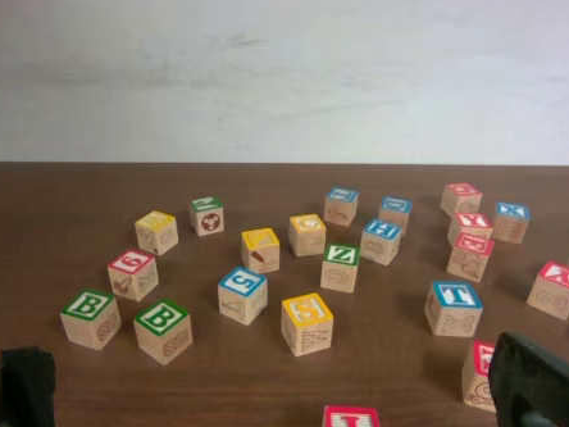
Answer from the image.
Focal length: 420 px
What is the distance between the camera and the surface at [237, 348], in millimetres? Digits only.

315

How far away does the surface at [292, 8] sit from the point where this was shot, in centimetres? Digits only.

51.8

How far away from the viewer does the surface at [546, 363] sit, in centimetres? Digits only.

7.5

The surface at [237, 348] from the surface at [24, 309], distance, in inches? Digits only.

7.4

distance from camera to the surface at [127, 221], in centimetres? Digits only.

47.0

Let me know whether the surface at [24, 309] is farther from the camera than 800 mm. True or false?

False.

